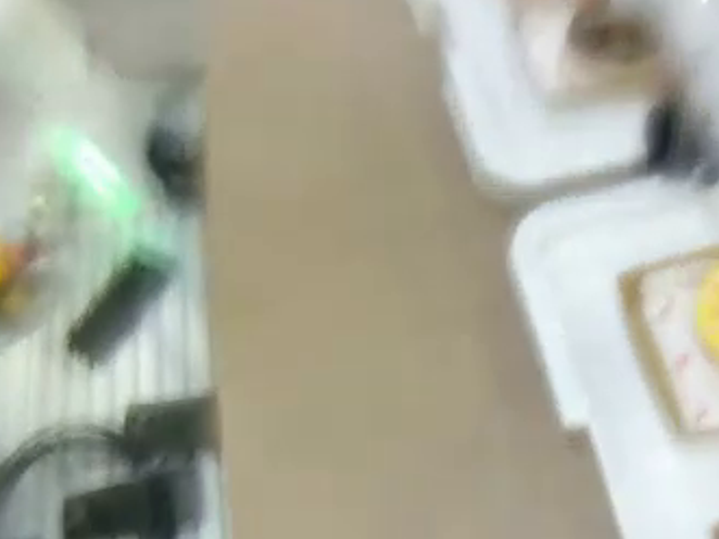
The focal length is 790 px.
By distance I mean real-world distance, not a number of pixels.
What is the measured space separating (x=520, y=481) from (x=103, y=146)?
0.668 m

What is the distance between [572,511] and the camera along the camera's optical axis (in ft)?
1.534

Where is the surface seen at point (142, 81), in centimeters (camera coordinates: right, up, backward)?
(-31.8, 27.7, -110.9)

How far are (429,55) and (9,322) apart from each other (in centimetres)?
58.2

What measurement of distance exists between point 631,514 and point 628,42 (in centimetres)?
42.4

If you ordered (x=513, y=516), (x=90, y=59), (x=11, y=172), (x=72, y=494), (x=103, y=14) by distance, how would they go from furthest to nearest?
1. (x=103, y=14)
2. (x=11, y=172)
3. (x=90, y=59)
4. (x=72, y=494)
5. (x=513, y=516)

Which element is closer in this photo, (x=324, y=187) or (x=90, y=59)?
(x=324, y=187)

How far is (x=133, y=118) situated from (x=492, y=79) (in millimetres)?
479

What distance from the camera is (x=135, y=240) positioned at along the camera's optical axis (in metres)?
0.911

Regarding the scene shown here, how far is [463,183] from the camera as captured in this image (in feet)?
2.124

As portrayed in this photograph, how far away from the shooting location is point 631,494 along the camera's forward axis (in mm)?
453

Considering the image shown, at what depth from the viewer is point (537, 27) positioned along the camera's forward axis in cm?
72.1

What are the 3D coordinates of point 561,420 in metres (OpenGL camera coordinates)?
(0.127, -0.095, -0.482)

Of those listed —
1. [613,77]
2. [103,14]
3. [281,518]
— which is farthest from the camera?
[103,14]

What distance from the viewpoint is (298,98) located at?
770 millimetres

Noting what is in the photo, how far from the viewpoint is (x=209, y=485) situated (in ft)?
2.304

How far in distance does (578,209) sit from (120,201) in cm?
58.8

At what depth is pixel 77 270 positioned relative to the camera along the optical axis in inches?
36.14

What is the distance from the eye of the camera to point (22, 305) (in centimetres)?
91.7

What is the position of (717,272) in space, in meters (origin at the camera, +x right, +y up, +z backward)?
(0.243, 0.003, -0.503)

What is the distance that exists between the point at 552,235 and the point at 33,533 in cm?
57.6

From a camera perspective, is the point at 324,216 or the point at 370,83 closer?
the point at 324,216

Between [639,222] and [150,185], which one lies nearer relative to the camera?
[639,222]
